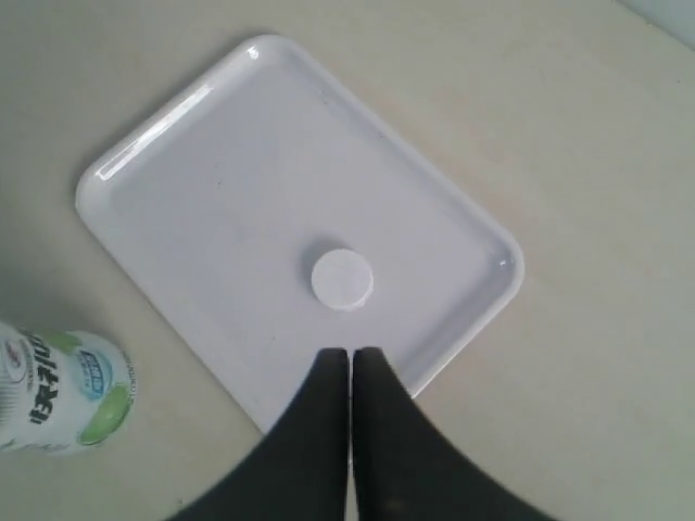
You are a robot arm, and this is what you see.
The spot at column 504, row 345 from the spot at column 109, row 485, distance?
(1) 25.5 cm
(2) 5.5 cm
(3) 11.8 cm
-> 1
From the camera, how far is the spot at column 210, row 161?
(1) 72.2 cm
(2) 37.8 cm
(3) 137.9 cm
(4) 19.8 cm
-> 2
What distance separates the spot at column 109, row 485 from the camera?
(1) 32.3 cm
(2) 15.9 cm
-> 1
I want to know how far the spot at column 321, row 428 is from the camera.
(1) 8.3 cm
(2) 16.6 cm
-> 1
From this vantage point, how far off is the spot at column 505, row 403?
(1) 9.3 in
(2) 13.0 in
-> 2
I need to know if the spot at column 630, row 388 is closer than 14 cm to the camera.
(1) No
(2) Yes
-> 1
